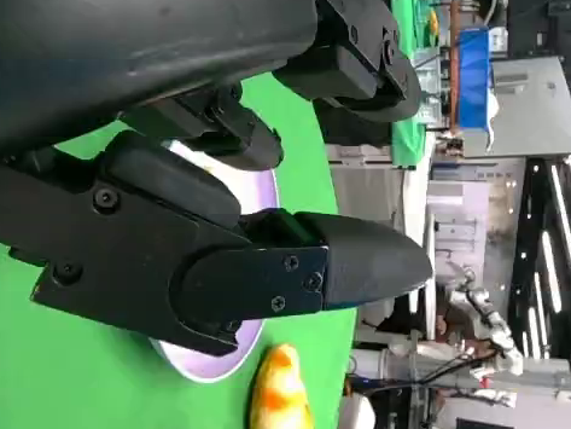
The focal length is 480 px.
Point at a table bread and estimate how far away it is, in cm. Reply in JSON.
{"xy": [279, 400], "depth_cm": 42.5}
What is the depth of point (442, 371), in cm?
237.5
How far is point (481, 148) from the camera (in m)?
1.32
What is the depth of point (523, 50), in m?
2.34
